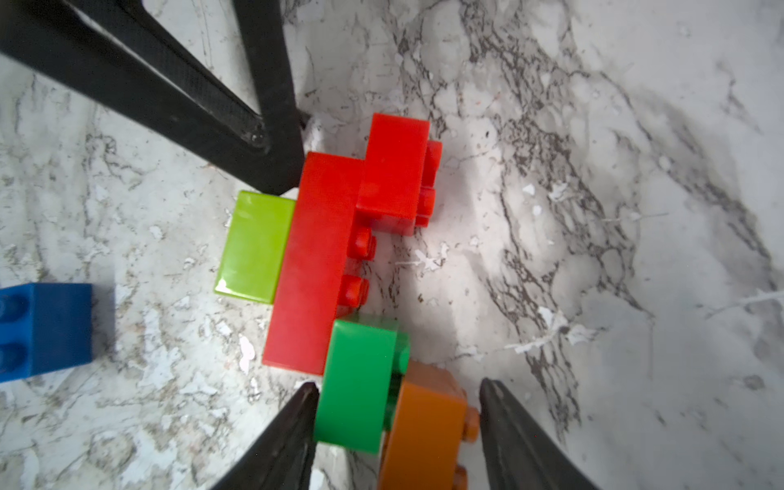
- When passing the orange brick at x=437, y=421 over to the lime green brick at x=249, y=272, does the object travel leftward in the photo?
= yes
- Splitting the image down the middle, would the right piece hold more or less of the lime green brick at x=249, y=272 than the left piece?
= less
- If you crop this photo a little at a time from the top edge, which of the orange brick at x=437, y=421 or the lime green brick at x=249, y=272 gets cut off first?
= the lime green brick
